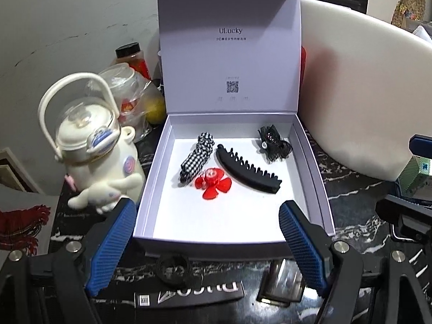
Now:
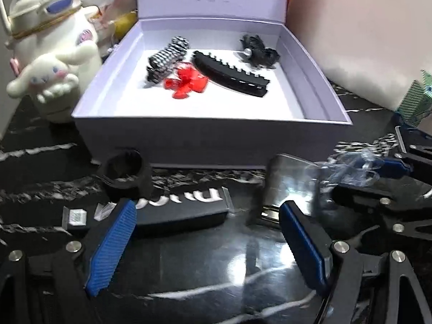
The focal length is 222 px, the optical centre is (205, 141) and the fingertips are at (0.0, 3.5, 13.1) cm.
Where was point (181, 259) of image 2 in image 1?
[213, 320]
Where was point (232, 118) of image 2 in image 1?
[246, 243]
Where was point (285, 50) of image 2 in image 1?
[296, 139]
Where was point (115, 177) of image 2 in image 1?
[166, 267]
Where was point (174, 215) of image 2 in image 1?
[209, 299]
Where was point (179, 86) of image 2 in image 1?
[207, 187]
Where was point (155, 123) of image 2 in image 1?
[196, 244]
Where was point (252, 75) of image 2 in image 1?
[268, 175]
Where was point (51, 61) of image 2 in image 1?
[105, 187]
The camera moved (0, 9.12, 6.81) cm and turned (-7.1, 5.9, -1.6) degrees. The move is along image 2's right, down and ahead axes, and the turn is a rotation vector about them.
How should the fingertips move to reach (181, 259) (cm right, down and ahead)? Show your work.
Same point in image 1: (213, 320)
Lens distortion: too large to triangulate
Estimated depth: about 14.0 cm
Right of the camera: about -1.6 cm
Down from the camera: about 8.2 cm
From the fingertips = (right, down, depth) - fingertips = (-1.6, 8.2, 14.0) - (0.0, 3.5, 13.1) = (-1.6, 4.7, 0.9) cm
If I closed now, would that point be between the fingertips? no
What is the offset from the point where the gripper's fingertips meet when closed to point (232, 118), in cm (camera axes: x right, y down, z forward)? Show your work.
Same point in image 1: (246, 243)
Lens distortion: too large to triangulate
Estimated depth: about 14.9 cm
Right of the camera = (x - centre x) * depth / focal length = (232 - 205) * 14.9 / 222 = 1.8 cm
Down from the camera = (y - centre y) * depth / focal length = (118 - 141) * 14.9 / 222 = -1.5 cm
From the fingertips = (right, down, depth) - fingertips = (1.8, -1.5, 14.9) - (0.0, 3.5, 13.1) = (1.8, -5.0, 1.8) cm
If I closed now, would that point be between the fingertips? no
